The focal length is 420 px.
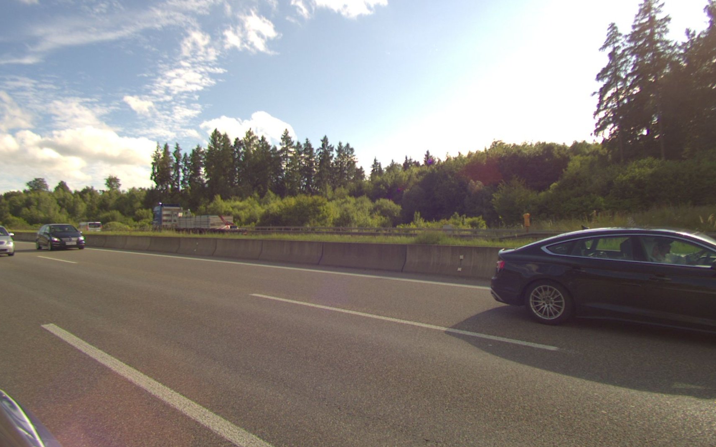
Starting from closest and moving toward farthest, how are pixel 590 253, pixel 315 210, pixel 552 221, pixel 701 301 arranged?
pixel 701 301 < pixel 590 253 < pixel 552 221 < pixel 315 210

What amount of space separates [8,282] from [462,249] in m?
12.4

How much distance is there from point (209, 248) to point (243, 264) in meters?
4.69

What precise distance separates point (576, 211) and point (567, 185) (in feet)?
19.2

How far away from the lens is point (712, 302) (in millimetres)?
4779

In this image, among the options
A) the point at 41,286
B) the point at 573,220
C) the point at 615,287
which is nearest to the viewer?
the point at 615,287

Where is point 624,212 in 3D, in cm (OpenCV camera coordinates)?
(2268, -92, 3545)

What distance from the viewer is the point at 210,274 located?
41.7ft

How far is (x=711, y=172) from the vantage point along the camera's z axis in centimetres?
3269

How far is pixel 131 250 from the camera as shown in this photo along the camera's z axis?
2492cm

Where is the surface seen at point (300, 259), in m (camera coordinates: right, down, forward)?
(-2.06, 1.25, 15.04)

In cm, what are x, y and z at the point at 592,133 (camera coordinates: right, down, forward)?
(4376, -1637, 7753)

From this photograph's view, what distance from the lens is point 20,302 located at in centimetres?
823

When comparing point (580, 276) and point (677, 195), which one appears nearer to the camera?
point (580, 276)

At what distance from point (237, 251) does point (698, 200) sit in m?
35.6

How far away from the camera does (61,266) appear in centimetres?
1621

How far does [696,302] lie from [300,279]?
8.32 m

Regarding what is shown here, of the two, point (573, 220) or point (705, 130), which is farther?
point (705, 130)

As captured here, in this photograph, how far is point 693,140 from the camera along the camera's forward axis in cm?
6334

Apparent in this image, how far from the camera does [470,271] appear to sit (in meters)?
6.67

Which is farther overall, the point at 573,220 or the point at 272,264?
the point at 573,220

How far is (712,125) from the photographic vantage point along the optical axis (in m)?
56.9

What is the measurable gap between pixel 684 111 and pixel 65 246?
8172cm
